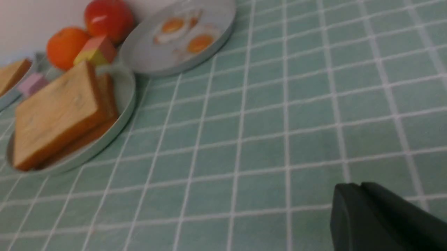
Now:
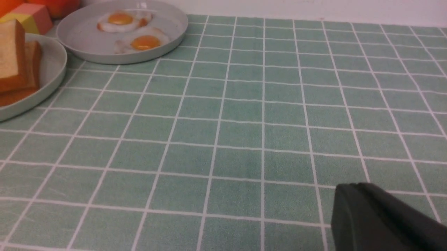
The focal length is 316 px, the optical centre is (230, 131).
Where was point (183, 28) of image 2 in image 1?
[232, 14]
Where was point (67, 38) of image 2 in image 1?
[131, 61]
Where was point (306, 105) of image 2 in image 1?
[382, 60]
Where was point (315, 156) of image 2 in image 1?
[401, 118]
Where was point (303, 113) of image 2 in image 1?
[377, 70]
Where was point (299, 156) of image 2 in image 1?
[382, 123]
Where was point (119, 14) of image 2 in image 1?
[170, 21]
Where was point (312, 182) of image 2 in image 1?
[404, 151]
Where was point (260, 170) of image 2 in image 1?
[338, 149]
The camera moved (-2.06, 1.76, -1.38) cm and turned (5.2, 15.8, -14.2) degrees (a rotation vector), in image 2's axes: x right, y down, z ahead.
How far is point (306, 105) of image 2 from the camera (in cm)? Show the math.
Match in image 1: (382, 60)
Lens distortion: small
Corrected for the turn = (382, 60) rotated by (-5.2, -15.8, 14.2) degrees = (293, 120)
Shift in y = 120 - 105 = 15 px
Pixels from centre = 120 - 131 = -11 px
Depth = (focal length * move down - pixels from centre * move ahead) / shift = (316 * 1.76 - (-11) * (-1.38)) / 15 = (556.16 - 15.18) / 15 = 540.98 / 15 = 36.1 cm
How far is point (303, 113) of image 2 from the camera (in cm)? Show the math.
Match in image 1: (377, 70)
Lens distortion: small
Corrected for the turn = (377, 70) rotated by (-5.2, -15.8, 14.2) degrees = (287, 127)
Shift in x = 287 - 303 = -16 px
Pixels from centre = 287 - 230 = 57 px
Depth = (focal length * move right - pixels from centre * move ahead) / shift = (316 * (-2.06) - 57 * (-1.38)) / (-16) = (-650.96 - (-78.66)) / (-16) = -572.3 / (-16) = 35.8 cm
